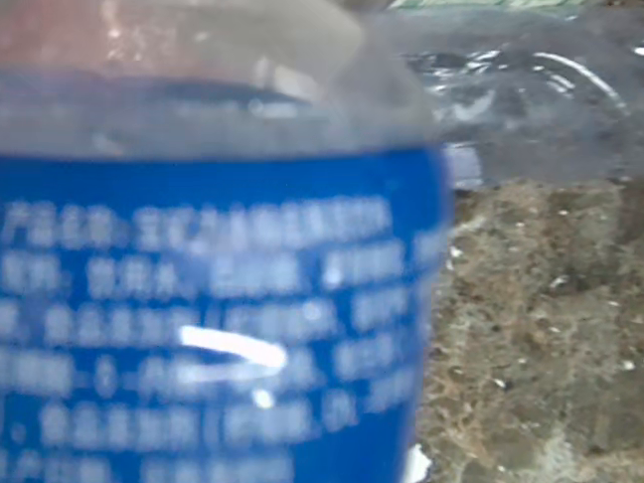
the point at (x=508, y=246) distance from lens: 0.284 metres
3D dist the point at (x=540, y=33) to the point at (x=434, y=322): 0.095 metres
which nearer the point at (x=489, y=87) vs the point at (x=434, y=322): the point at (x=489, y=87)
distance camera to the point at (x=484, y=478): 0.259 metres
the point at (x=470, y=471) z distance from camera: 0.257 metres
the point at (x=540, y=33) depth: 0.239 metres
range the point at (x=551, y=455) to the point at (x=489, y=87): 0.119 metres
